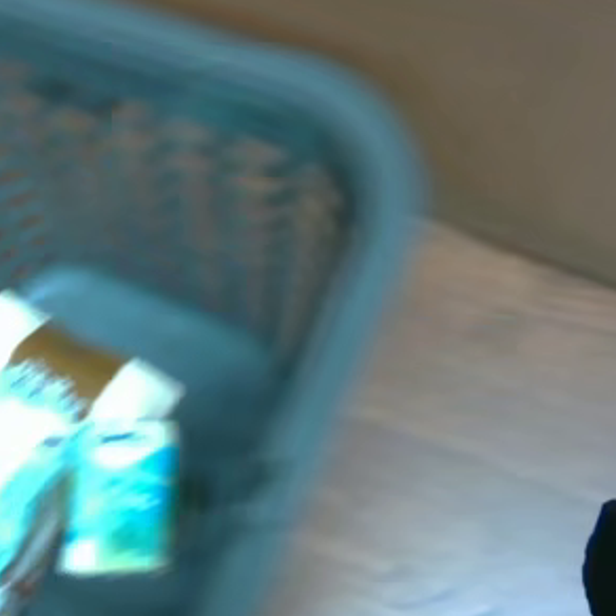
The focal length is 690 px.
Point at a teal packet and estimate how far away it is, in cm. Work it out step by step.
Location: (127, 452)
Edge pixels: (114, 573), (125, 422)
Span in the image = √((125 - 114)² + (573 - 422)²) = 151 px
Physical span ≈ 7.5 cm
Distance = focal length · physical span / span in the image = 690 · 7.5 / 151 = 34.3 cm
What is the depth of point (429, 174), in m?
0.526
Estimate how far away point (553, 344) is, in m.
0.516
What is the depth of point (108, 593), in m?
0.434
